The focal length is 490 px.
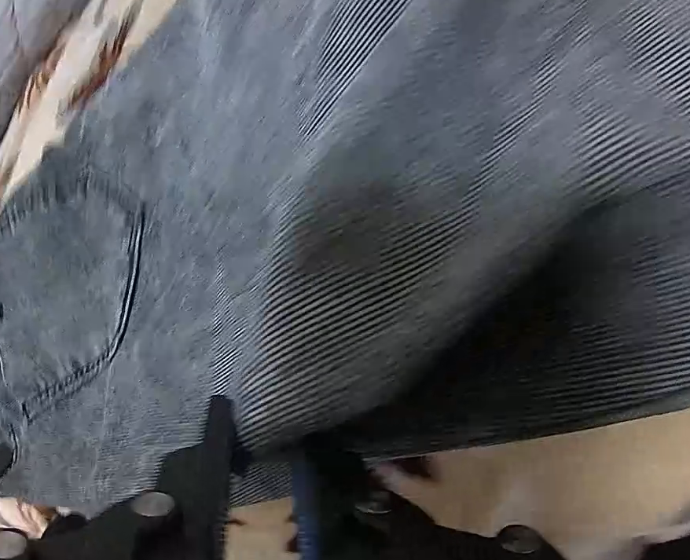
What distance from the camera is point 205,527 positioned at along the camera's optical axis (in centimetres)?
6.9

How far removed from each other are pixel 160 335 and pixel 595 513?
5.55 inches

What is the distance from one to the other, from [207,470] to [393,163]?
0.240ft

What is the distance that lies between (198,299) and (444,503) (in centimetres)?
9.4

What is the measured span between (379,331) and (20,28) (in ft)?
1.74

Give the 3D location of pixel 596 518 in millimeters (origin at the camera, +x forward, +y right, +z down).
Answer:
(90, 60, 53)

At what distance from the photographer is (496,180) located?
0.303 feet

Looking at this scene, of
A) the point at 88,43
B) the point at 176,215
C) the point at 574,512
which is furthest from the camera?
the point at 88,43

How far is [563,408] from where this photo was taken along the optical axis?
0.09 meters

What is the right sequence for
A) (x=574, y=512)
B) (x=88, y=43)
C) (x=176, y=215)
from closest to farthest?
(x=574, y=512)
(x=176, y=215)
(x=88, y=43)

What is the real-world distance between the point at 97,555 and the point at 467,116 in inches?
4.18

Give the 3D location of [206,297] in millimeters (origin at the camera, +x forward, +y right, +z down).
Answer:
(143, -42, 5)

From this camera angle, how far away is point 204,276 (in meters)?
0.14

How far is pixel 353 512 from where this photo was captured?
7.8 centimetres

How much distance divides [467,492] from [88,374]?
0.16 metres

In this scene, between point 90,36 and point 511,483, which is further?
point 90,36

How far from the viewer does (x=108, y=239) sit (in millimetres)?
185

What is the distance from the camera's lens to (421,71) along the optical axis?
102mm

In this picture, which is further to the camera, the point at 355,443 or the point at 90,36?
the point at 90,36

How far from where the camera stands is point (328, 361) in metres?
0.10

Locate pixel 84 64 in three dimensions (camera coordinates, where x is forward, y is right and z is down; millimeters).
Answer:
(339, -213, -187)

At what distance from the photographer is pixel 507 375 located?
3.99 inches

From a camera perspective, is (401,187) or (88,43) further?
(88,43)
